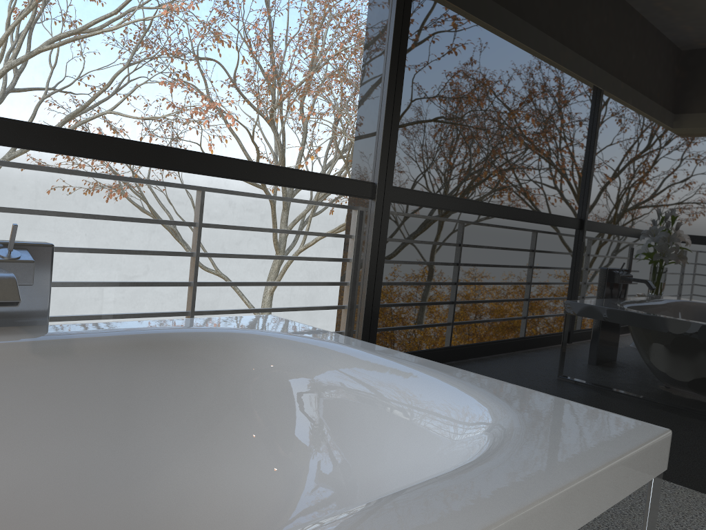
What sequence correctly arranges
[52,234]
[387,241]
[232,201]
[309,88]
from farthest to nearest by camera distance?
[309,88]
[232,201]
[52,234]
[387,241]

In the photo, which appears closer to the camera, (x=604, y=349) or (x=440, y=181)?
(x=604, y=349)

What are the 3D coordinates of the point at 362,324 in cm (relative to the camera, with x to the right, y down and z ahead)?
(5, 36, 337)

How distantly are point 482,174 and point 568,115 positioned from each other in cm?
48

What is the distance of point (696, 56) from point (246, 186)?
10.1 ft

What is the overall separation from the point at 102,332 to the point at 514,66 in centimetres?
216

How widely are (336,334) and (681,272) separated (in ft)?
4.51

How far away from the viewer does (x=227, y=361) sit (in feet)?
5.71

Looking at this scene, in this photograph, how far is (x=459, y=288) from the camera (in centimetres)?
301

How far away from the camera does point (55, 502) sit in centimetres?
138

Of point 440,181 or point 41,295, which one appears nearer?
point 41,295

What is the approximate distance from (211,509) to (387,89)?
7.84 feet

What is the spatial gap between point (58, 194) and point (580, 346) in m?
2.99

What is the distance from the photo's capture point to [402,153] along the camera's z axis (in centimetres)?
329

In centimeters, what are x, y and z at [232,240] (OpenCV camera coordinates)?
(-87, -13, 444)

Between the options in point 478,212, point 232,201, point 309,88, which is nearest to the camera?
point 478,212

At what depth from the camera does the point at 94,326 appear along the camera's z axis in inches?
65.6

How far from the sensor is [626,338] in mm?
2452

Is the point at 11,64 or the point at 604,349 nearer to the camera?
the point at 604,349

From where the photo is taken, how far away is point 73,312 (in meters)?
3.63

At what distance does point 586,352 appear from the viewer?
2563mm

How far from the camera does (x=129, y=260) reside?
3.92 meters

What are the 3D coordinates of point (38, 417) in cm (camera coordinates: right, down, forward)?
(-73, 37, 141)
